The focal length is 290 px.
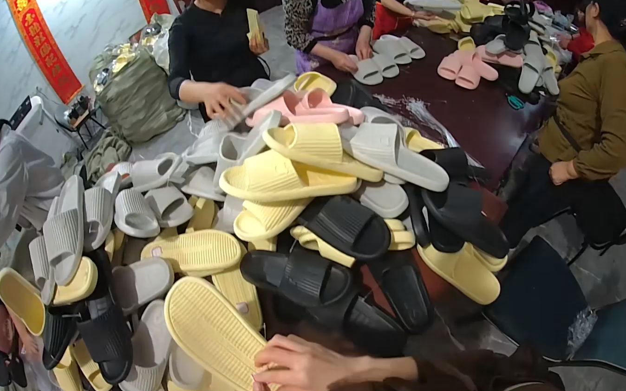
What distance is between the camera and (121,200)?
54.8 centimetres

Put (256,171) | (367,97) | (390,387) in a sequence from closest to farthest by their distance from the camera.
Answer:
(390,387)
(256,171)
(367,97)

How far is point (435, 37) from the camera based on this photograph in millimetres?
1506

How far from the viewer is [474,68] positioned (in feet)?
3.670

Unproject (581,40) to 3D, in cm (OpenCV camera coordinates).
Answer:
(167.0, -107.7, 99.8)

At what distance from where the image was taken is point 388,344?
571 mm

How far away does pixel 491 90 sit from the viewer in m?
1.179

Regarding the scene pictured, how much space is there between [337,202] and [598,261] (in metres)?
2.018

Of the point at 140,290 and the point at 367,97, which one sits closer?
the point at 140,290

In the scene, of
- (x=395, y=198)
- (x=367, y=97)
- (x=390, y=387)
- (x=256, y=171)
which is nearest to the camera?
(x=390, y=387)

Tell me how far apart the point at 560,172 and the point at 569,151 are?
0.093 metres

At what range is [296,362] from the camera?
1.017 feet

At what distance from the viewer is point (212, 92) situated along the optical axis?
2.101ft

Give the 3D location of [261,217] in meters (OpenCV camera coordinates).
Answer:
(-0.104, 0.043, 0.565)

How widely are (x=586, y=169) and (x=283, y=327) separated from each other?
960mm

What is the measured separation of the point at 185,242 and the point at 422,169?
1.892 ft

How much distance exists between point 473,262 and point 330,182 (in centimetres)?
39.7

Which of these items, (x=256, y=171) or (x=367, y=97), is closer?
(x=256, y=171)

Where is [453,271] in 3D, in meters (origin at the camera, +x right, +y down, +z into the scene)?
(0.325, 0.180, 0.592)

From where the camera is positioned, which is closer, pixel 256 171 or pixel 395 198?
pixel 256 171

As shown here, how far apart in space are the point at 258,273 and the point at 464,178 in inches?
21.94

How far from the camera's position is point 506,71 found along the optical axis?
1.102 meters

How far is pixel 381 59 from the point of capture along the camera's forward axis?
1236mm
